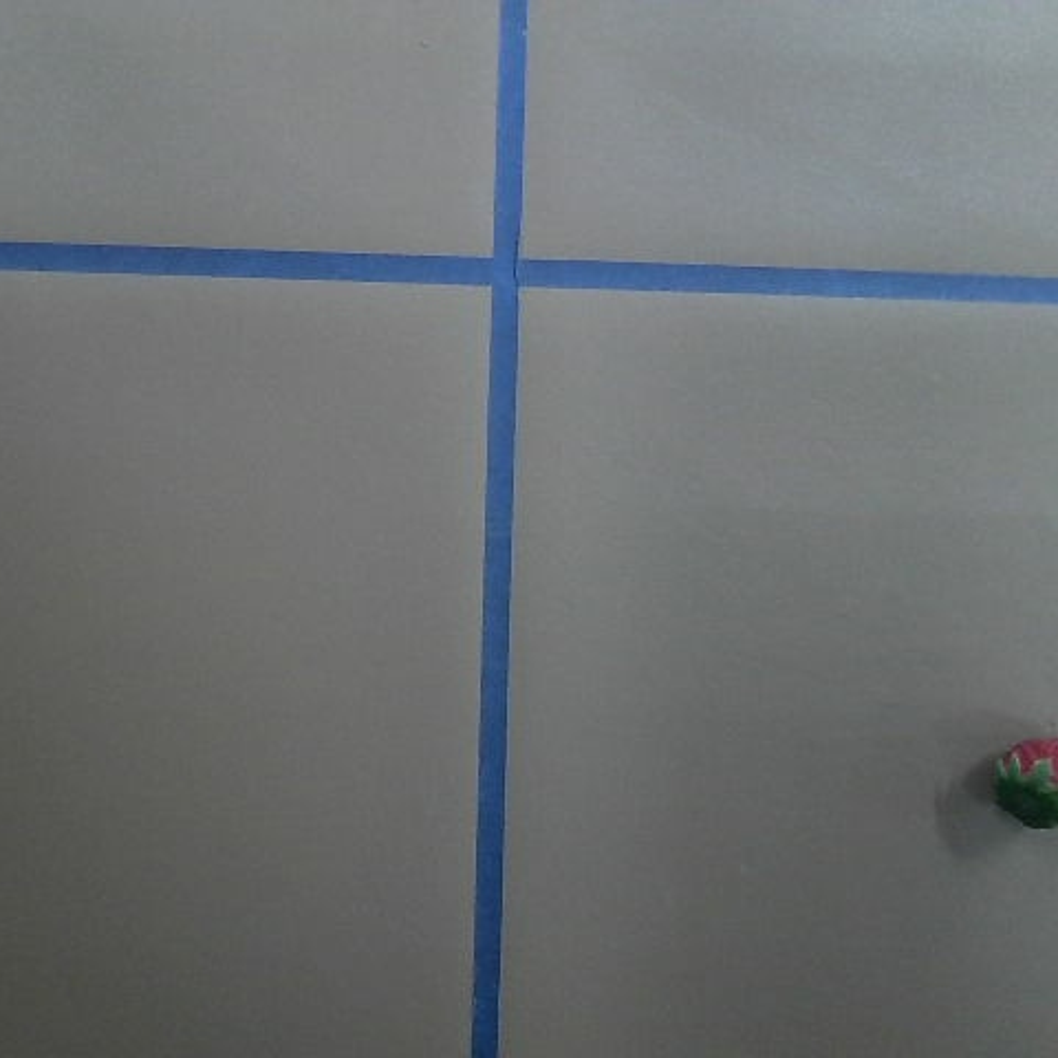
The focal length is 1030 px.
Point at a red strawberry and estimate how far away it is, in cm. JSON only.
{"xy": [1041, 772], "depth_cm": 34.8}
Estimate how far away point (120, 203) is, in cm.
35.8
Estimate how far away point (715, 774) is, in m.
0.370
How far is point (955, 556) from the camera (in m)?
0.371
